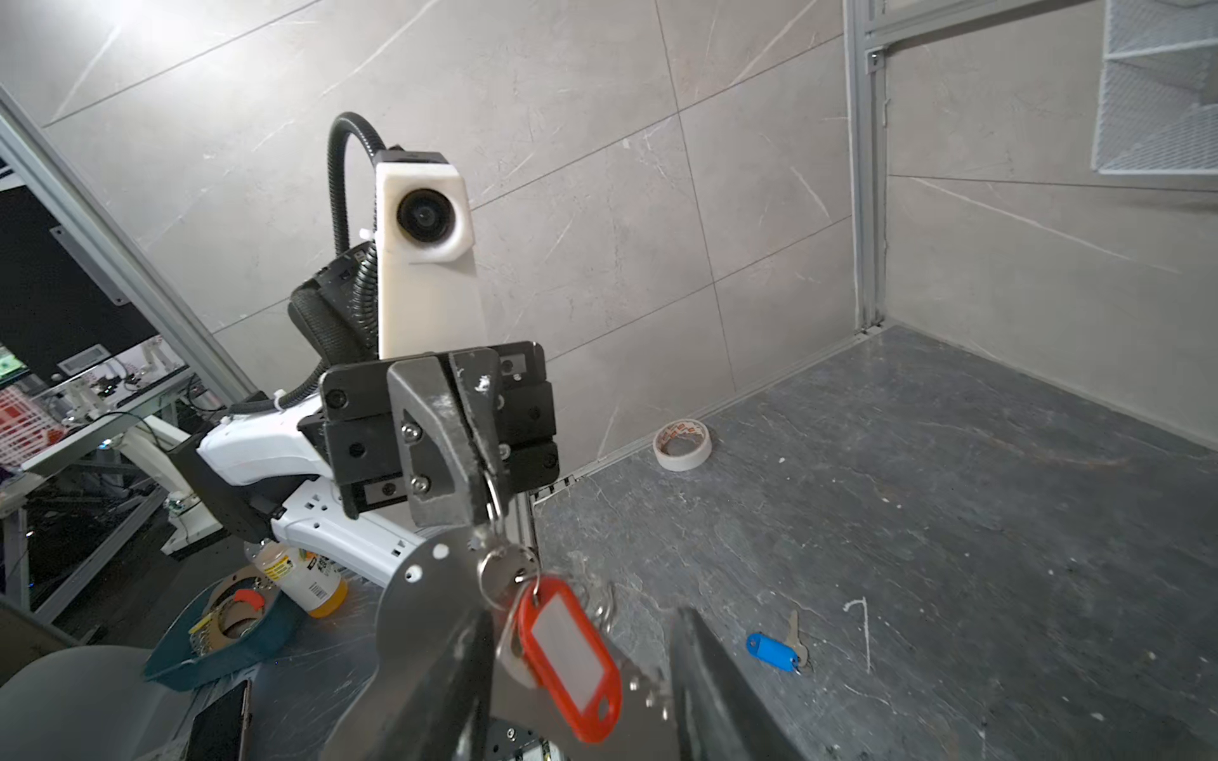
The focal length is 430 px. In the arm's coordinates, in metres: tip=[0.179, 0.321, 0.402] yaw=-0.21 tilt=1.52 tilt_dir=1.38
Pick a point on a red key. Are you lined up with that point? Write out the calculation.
Red key: pixel (571, 658)
Spot straight below the gripper: (620, 709)
Error right in the image: about -0.010 m
Error up in the image: about 0.008 m
Image right, in the arm's axes = (cos(yaw), sin(yaw)) = (cos(-0.21), sin(-0.21)) = (0.978, -0.208)
Image up, in the arm's axes = (-sin(yaw), cos(yaw)) = (0.208, 0.978)
Move = error right * image right + error up * image up = -0.010 * (0.978, -0.208) + 0.008 * (0.208, 0.978) = (-0.008, 0.010) m
Goal = tip + move = (0.179, 0.321) + (-0.008, 0.010) = (0.171, 0.331) m
Length of the move = sqrt((-0.008)^2 + 0.010^2) = 0.013 m
Lined up (within 0.02 m)? 0.013 < 0.02, so yes
